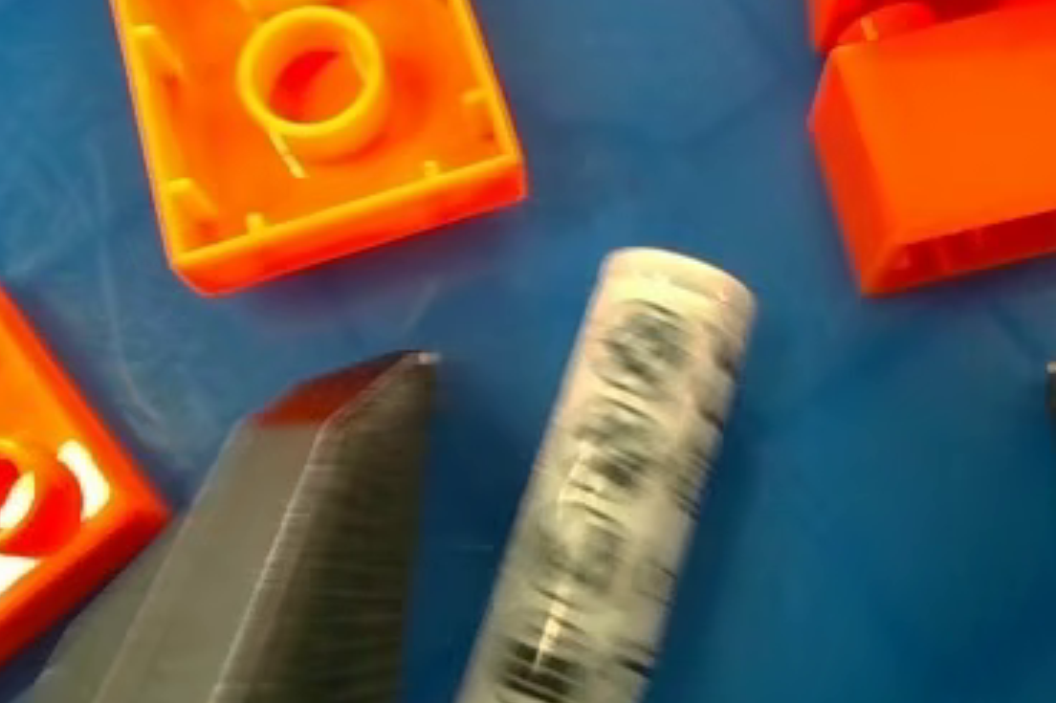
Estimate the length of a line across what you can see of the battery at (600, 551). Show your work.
Real span ≈ 1.4 cm
Opposite edges: (514, 525), (676, 574)
Span in pixels = √((676 − 514)² + (574 − 525)²) = 169 px
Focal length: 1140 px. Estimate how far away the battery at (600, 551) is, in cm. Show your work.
Depth = focal length × real span ÷ span in pixels = 1140 × 1.4 ÷ 169 = 9.4 cm
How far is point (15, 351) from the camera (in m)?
0.098
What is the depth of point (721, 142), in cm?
11.2
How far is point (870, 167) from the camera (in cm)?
9.7
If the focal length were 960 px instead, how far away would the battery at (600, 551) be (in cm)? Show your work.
Depth = focal length × real span ÷ span in pixels = 960 × 1.4 ÷ 169 = 8.0 cm
